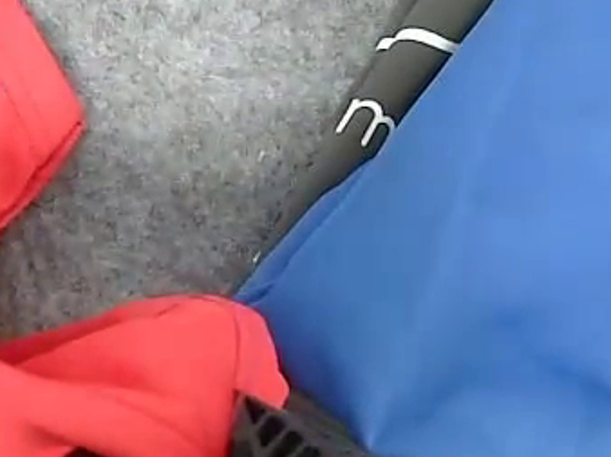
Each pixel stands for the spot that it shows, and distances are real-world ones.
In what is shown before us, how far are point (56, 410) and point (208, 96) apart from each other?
0.457ft

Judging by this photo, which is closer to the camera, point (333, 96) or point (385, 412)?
point (385, 412)

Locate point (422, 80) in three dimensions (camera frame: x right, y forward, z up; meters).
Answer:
(0.034, 0.241, 0.043)

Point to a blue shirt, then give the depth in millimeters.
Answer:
(586,255), 234 millimeters

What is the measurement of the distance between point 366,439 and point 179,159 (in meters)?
0.095

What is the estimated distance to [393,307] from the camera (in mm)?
211

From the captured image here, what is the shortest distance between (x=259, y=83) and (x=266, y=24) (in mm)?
19

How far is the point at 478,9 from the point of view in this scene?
9.81 inches

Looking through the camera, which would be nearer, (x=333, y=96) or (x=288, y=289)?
(x=288, y=289)

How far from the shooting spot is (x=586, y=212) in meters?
0.234

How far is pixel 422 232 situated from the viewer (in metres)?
0.216

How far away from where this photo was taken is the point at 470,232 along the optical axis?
222mm

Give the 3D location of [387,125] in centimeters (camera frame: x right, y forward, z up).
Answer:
(2.3, 23.6, 2.9)

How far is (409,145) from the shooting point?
21.9 centimetres

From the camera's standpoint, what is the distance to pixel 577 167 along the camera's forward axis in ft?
0.768

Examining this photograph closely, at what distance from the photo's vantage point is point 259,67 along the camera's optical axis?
0.816ft

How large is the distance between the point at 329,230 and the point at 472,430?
6.5 centimetres
